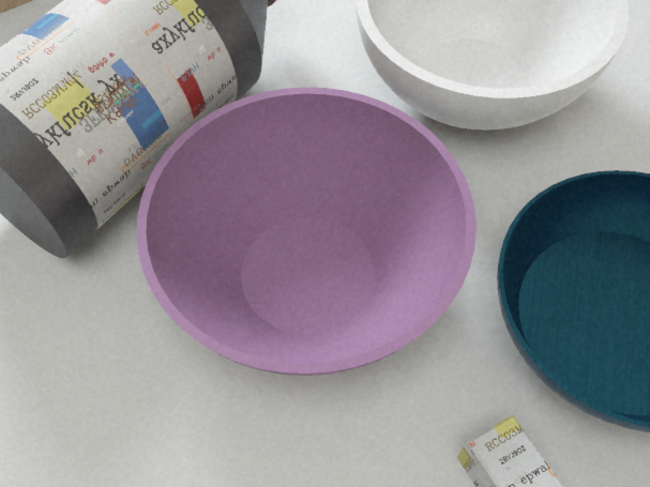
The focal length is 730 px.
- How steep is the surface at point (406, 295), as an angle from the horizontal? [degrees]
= 52
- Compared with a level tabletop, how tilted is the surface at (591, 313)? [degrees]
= 0
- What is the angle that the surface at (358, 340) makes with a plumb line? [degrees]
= 38
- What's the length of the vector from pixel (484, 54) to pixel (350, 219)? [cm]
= 10.8
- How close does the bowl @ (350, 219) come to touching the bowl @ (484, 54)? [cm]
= 1.2
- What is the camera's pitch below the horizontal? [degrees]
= 59
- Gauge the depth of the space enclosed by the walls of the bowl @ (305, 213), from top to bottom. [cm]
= 4.1
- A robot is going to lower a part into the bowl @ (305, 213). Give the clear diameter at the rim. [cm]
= 10.5
